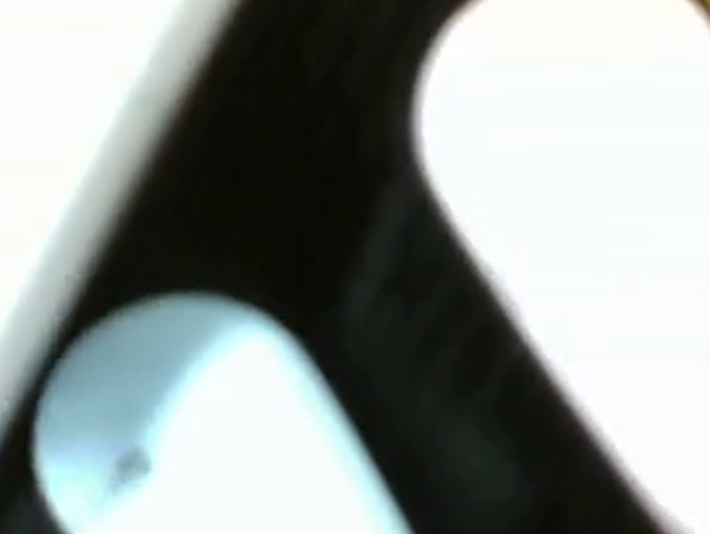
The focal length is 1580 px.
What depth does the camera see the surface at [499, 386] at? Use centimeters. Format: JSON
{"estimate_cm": 13.6}
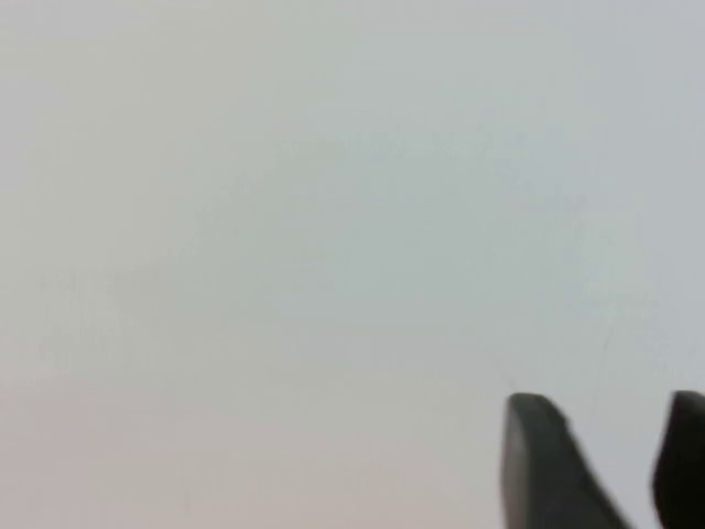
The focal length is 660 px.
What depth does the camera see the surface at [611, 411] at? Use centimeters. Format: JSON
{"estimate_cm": 33.6}
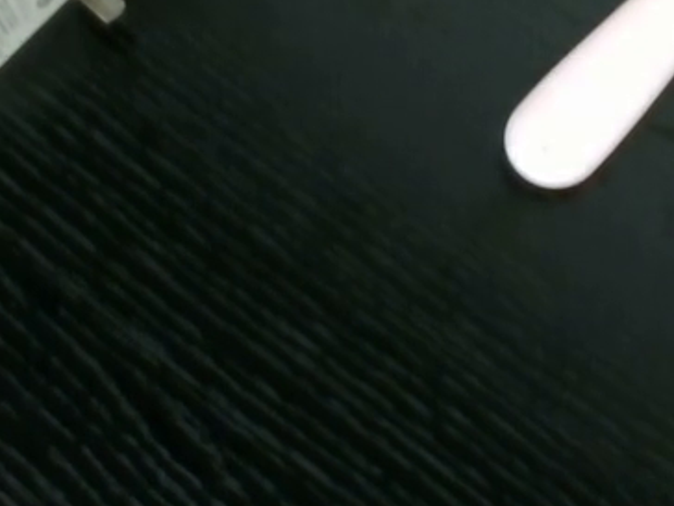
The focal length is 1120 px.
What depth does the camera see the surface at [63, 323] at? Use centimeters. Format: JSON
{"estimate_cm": 25.3}
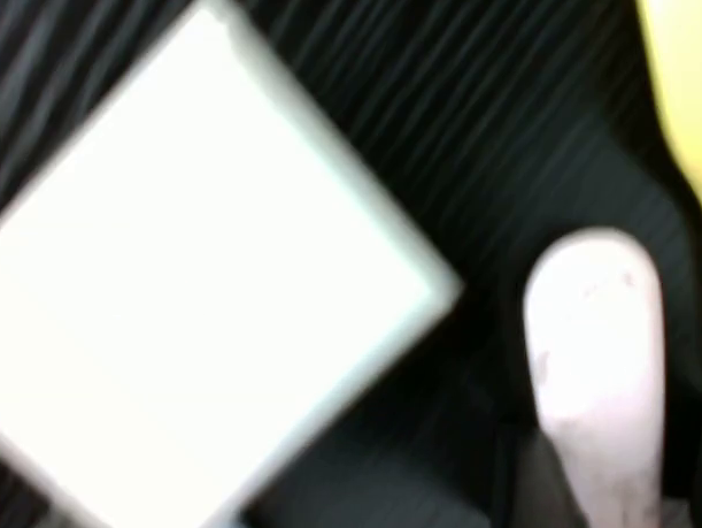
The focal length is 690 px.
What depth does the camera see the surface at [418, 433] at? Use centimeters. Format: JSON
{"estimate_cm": 11.8}
